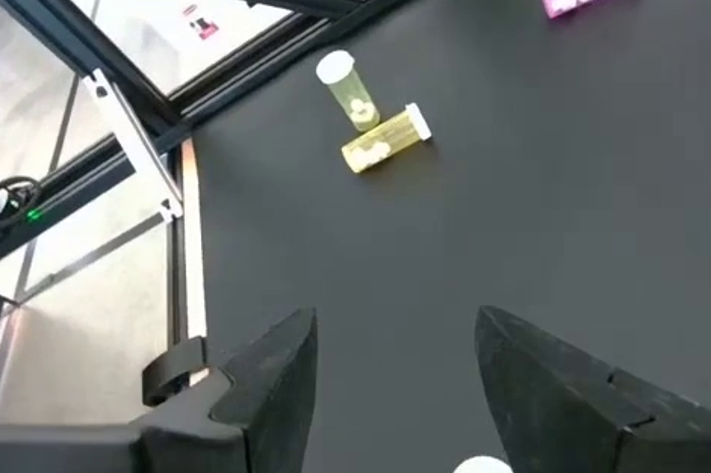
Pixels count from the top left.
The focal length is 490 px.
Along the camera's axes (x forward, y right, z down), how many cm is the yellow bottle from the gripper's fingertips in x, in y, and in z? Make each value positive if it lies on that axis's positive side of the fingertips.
(24.5, 1.6, -9.5)
